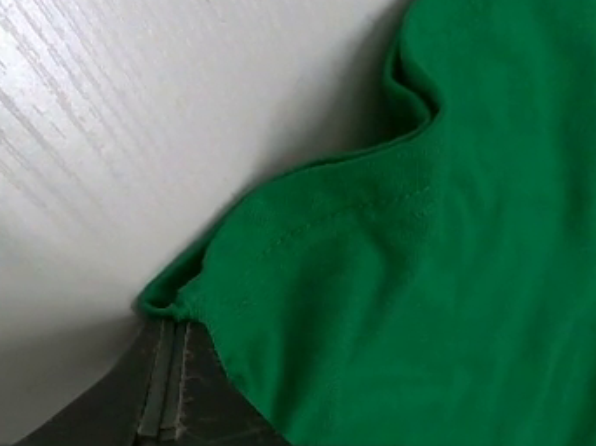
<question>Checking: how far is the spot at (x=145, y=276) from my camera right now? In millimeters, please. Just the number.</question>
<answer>143</answer>
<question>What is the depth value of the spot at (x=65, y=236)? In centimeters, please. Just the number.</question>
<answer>12.7</answer>
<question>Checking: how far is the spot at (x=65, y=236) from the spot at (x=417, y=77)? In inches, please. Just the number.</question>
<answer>4.0</answer>
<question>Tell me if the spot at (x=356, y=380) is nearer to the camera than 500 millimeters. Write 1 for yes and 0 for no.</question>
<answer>1</answer>
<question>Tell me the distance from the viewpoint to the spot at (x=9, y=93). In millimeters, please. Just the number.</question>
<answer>113</answer>
